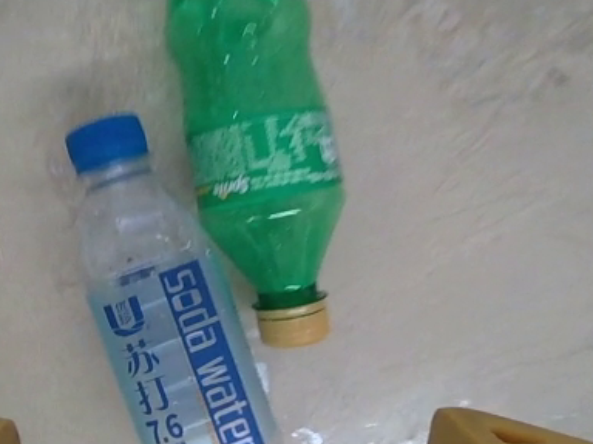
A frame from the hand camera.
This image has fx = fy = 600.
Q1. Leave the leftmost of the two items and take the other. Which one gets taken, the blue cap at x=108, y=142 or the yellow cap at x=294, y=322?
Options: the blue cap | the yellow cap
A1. the yellow cap

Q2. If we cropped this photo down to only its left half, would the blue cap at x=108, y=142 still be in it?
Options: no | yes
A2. yes

